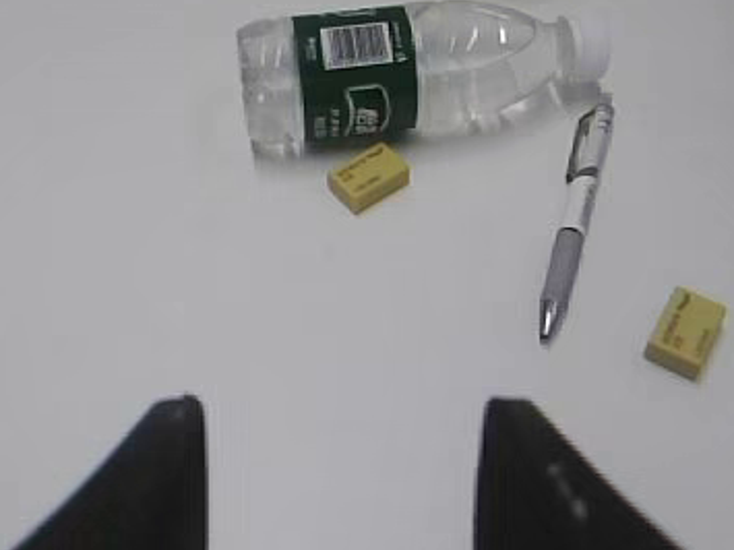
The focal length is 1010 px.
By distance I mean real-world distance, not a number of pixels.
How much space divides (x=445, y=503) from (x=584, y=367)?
0.081 metres

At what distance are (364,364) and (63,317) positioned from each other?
13.0cm

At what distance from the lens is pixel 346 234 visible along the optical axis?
1.486ft

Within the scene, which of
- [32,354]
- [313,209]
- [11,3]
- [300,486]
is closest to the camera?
[300,486]

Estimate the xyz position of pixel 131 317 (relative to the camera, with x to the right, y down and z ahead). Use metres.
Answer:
(-0.100, 0.018, 0.428)

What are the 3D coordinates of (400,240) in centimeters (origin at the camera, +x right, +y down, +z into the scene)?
(1.5, -1.5, 45.0)

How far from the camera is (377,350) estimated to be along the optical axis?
416mm

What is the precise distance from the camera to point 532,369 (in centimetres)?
41.0

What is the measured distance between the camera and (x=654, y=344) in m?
0.406

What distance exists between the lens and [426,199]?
18.29 inches

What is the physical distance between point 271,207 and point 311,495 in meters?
0.141

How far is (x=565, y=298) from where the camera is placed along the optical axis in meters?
0.425

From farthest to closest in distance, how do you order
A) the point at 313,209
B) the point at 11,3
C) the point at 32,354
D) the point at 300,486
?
the point at 11,3 > the point at 313,209 > the point at 32,354 > the point at 300,486

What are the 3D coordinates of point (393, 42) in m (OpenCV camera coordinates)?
(0.012, -0.104, 0.450)

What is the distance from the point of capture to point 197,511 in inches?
4.44

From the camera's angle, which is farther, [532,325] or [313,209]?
[313,209]

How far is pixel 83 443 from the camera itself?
392 millimetres

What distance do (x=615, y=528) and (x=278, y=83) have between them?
0.383m

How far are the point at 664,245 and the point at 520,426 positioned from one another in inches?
14.01

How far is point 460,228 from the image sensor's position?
454 mm

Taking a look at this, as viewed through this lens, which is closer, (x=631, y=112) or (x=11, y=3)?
(x=631, y=112)

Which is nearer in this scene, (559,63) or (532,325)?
(532,325)

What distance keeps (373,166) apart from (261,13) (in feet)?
0.463
